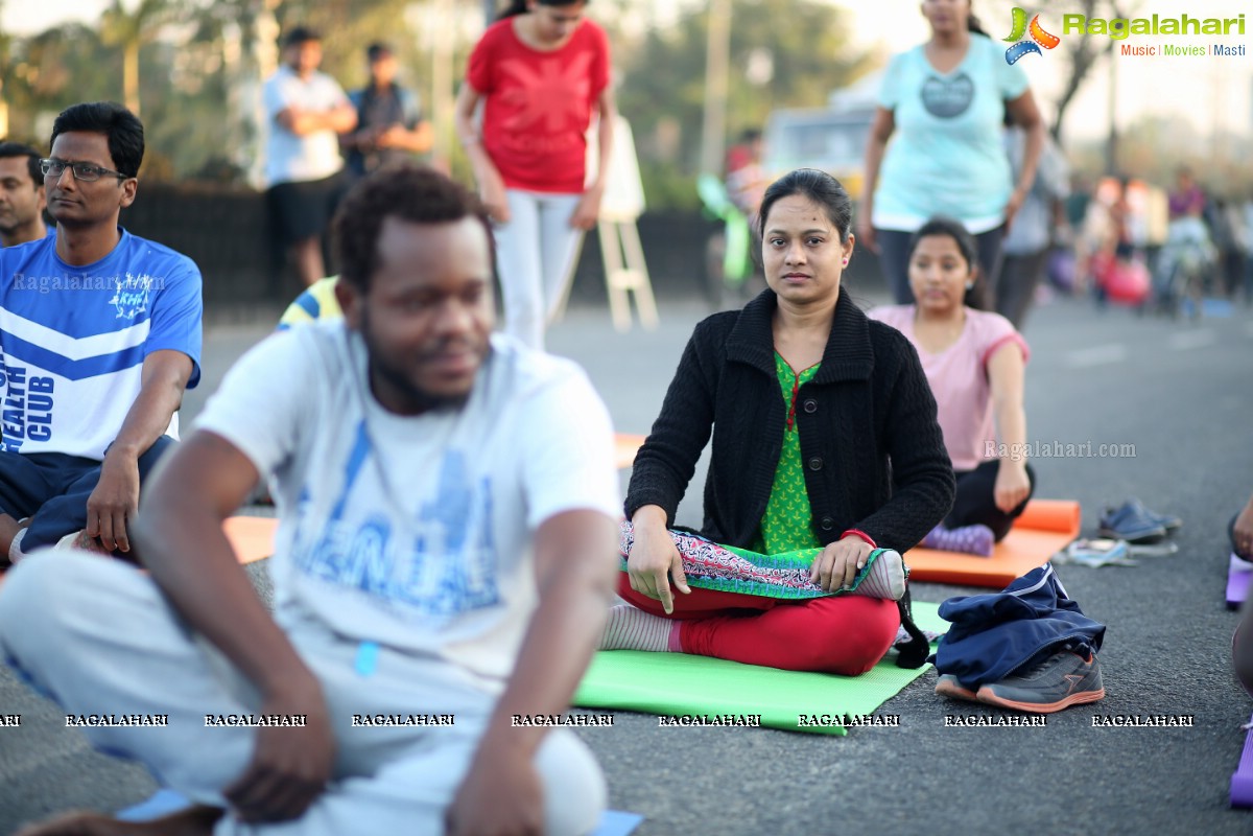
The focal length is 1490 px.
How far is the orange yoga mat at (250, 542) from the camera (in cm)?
546.9
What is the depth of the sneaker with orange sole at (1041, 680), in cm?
375.0
